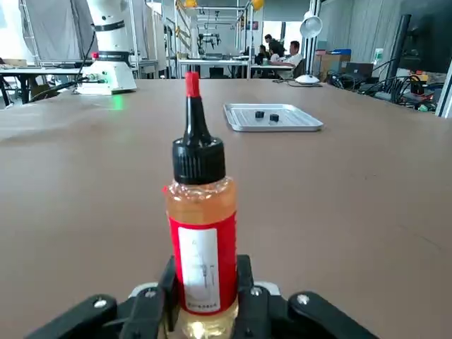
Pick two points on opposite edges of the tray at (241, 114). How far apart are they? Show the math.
Actual span ≈ 19.9 cm
Edge pixels: (226, 117), (313, 117)
Span in the image = 313 - 226 = 87 px
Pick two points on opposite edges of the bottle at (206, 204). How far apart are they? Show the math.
Actual span ≈ 2.9 cm
Edge pixels: (167, 206), (235, 204)
Span in the image = sqrt((235 - 167)^2 + (206 - 204)^2) = 68 px
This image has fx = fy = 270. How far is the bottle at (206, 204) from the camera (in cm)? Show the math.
Distance from the camera = focal length * actual span / span in the image = 270 * 2.9 / 68 = 11.5 cm
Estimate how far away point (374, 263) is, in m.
0.208
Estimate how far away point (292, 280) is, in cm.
19.2
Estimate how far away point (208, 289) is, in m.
0.122
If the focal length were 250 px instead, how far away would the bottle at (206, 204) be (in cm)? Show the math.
Distance from the camera = focal length * actual span / span in the image = 250 * 2.9 / 68 = 10.7 cm
